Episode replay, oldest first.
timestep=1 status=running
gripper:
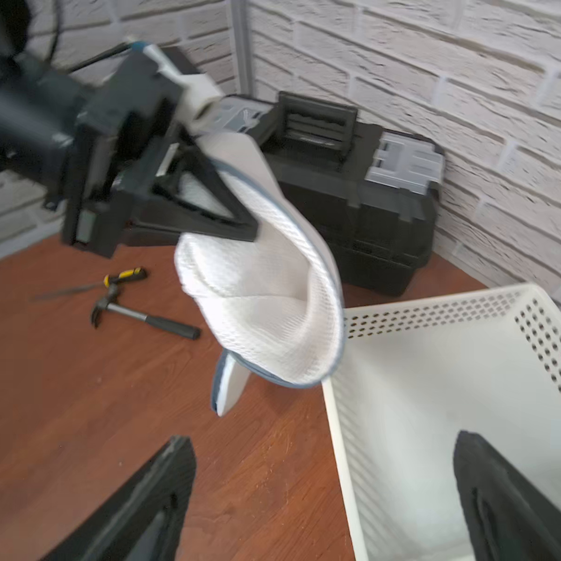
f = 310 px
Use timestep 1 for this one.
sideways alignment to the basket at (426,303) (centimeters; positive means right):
+13.5
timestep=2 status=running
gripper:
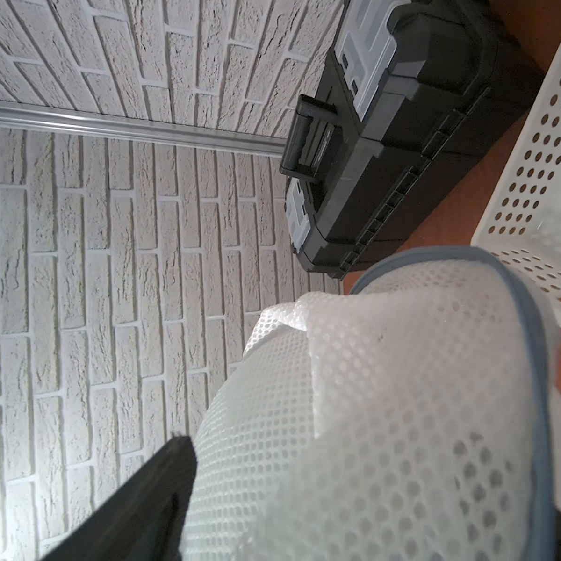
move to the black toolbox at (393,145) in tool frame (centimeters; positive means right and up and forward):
[+7.4, +5.1, +32.2]
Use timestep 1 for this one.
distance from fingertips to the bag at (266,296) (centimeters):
14.0
